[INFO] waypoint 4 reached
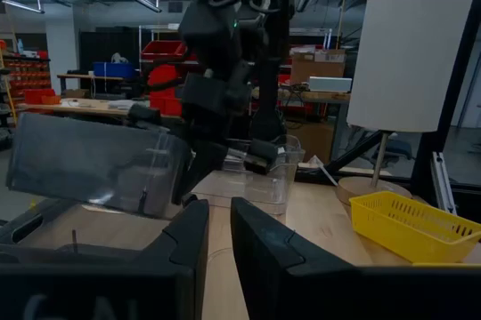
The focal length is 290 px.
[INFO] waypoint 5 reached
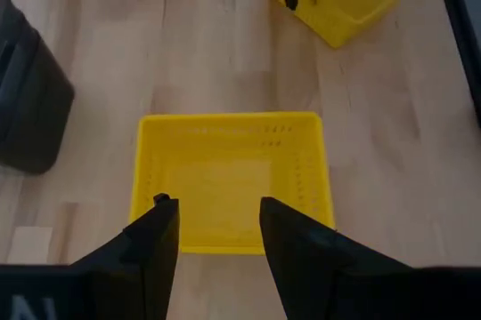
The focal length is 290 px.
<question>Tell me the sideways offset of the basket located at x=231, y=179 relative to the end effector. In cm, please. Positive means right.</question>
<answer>2.4</answer>
